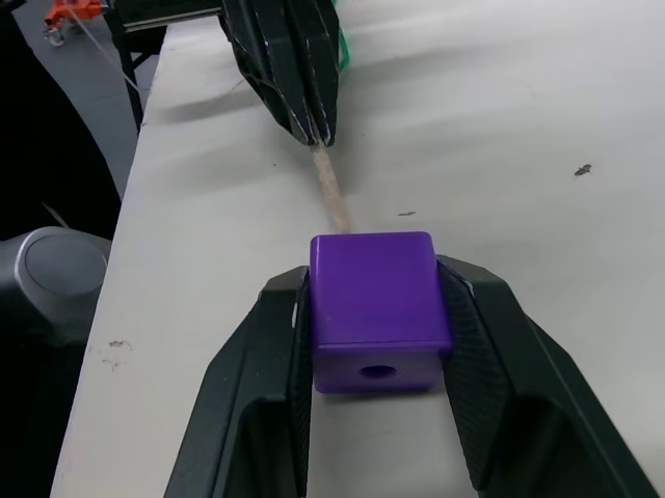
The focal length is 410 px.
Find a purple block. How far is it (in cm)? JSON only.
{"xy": [379, 324], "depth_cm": 7.9}
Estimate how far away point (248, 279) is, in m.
0.12
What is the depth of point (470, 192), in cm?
13.2
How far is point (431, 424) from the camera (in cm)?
9.1
